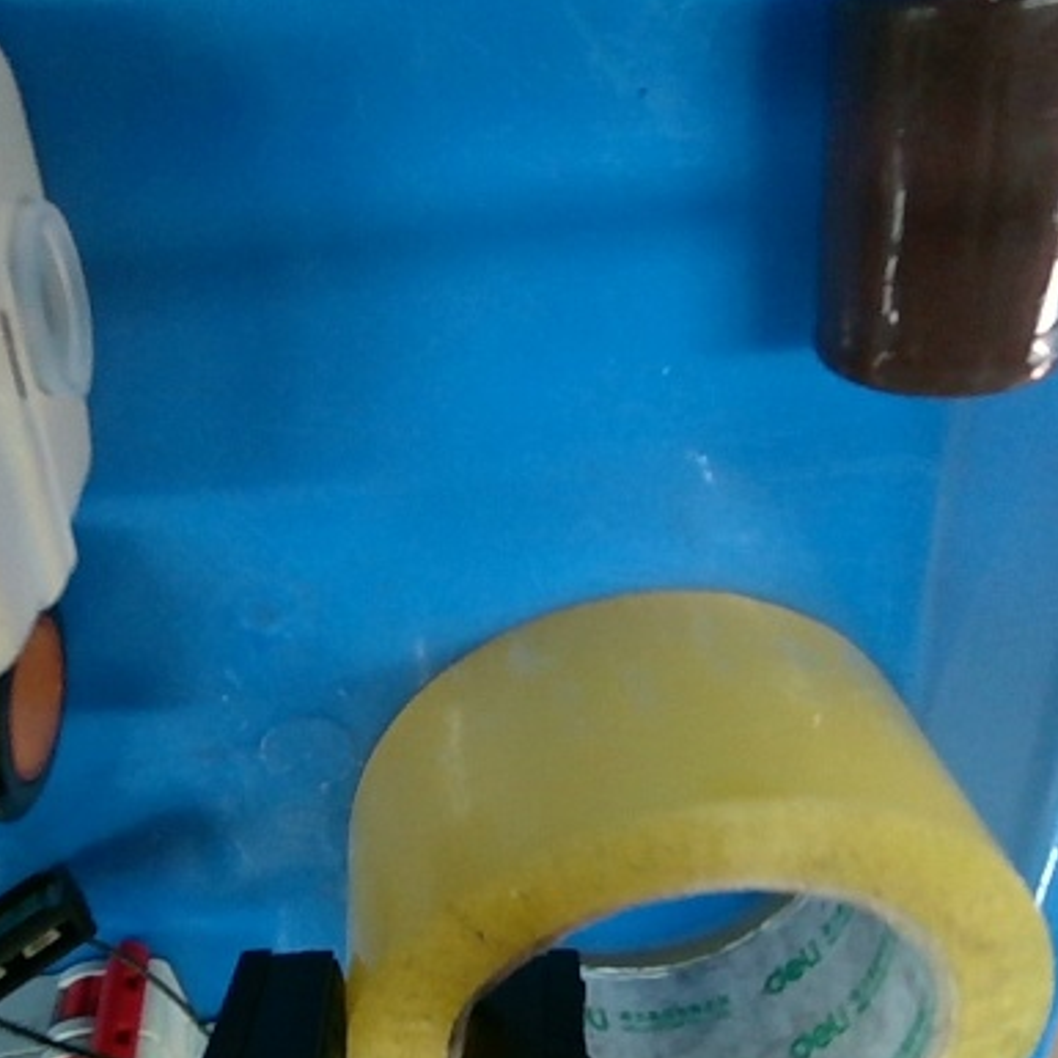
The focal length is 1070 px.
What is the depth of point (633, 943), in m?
0.221
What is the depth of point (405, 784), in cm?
16.4
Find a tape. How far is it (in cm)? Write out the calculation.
Location: (685, 858)
Edges: (351, 912), (1006, 861)
Size in pixels = √((1006 − 351)² + (912 − 861)²) = 657 px
Real size ≈ 9.1 cm
Depth = focal length × real size / size in pixels = 1070 × 9.1 / 657 = 14.8 cm
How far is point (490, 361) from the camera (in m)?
0.144
